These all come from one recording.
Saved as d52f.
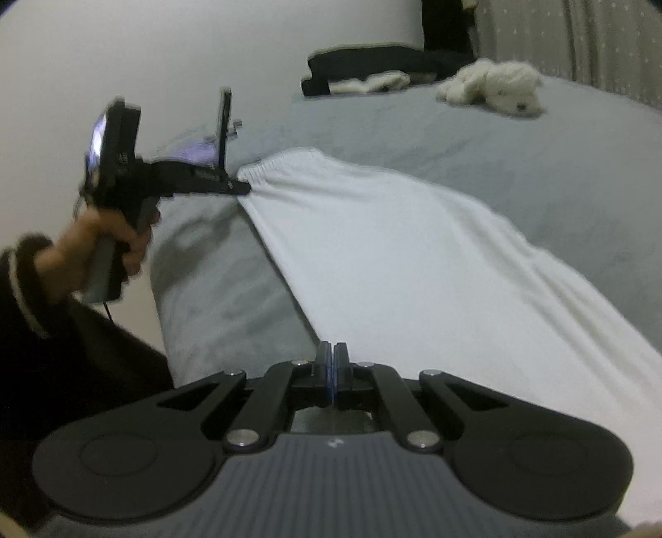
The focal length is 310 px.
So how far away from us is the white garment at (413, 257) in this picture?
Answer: 0.224 m
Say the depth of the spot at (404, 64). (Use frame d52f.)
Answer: 0.812 m
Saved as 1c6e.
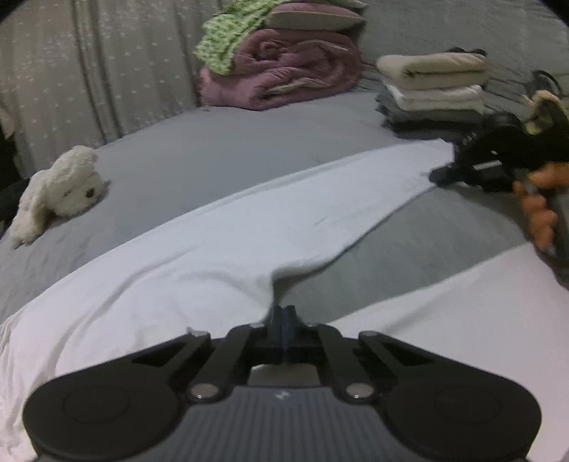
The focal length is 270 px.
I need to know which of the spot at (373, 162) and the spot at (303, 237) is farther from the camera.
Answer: the spot at (373, 162)
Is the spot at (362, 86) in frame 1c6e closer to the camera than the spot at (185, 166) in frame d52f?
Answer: nope
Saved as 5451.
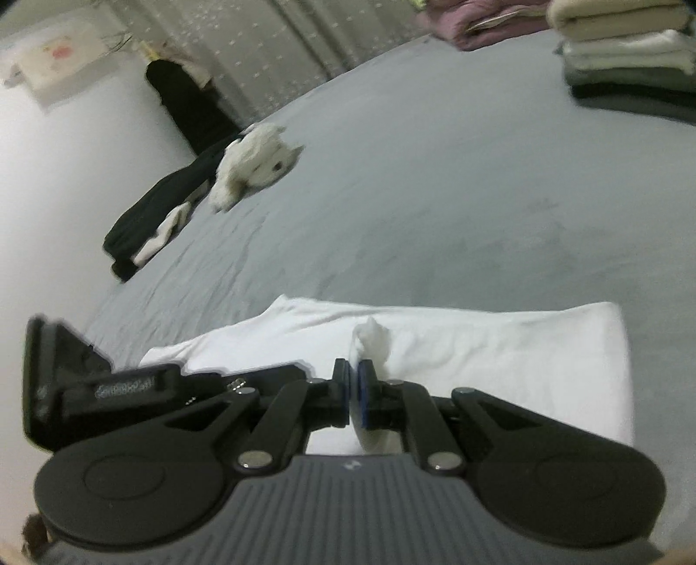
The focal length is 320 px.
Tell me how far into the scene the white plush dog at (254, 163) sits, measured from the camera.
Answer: 0.612 m
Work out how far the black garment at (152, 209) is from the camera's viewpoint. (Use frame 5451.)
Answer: 0.887 m
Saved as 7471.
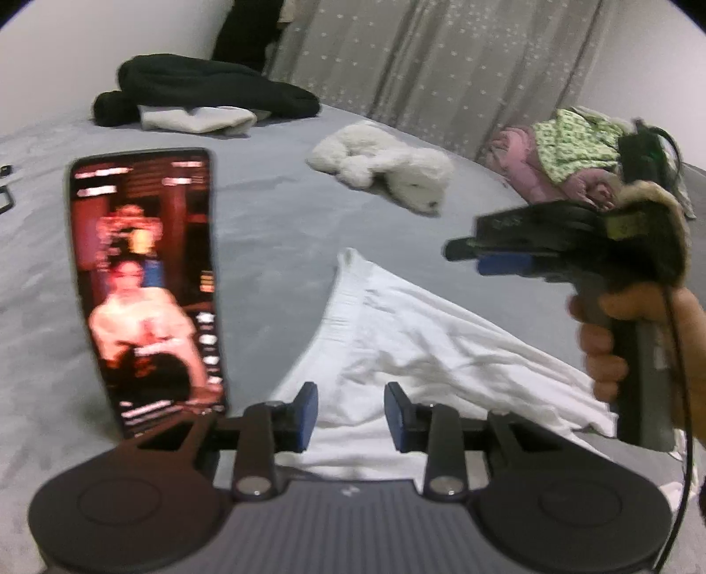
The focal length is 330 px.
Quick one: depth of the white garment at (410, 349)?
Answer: 0.292 m
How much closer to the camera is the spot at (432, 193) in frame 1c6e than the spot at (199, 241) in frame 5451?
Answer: 0.412 m
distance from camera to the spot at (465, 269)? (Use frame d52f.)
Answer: 0.203 m
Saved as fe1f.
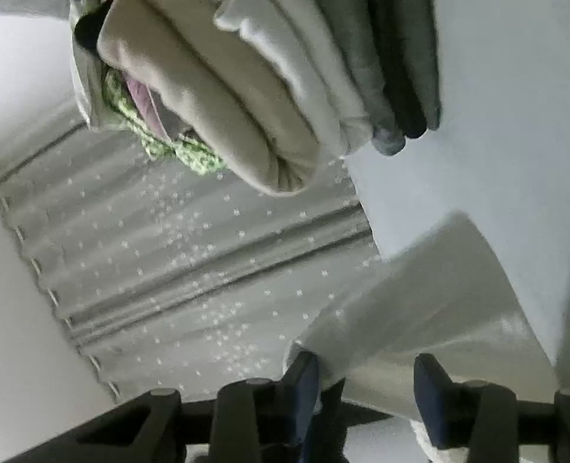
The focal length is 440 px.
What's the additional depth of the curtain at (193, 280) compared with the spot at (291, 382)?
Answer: 2.521 m
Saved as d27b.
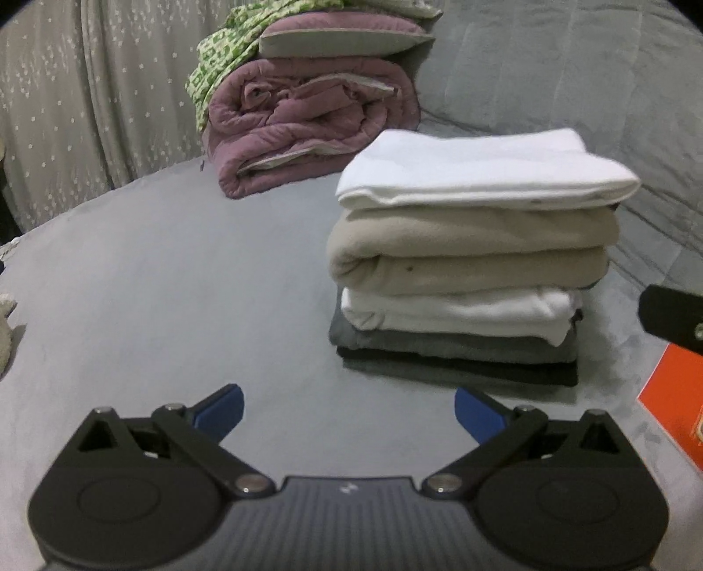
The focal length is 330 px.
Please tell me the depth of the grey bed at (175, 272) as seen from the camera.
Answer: 0.446 m
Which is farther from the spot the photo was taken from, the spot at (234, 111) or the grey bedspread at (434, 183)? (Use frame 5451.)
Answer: the spot at (234, 111)
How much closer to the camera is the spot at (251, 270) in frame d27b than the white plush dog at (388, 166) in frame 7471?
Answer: 0.105 m
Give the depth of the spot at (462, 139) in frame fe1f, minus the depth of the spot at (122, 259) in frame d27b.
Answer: -0.220 m
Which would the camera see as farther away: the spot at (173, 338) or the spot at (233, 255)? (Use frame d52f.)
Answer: the spot at (233, 255)
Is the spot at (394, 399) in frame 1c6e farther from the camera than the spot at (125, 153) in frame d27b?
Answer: nope
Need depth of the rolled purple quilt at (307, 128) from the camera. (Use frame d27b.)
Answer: 0.645 m
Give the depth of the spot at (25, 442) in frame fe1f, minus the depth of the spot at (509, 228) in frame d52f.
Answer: 1.976 m
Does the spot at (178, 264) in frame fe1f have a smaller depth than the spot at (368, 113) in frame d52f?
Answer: nope
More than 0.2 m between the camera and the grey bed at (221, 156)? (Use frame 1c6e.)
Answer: yep
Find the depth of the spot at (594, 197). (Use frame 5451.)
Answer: 0.204 m
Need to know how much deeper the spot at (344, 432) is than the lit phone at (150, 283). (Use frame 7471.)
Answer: 0.072 m
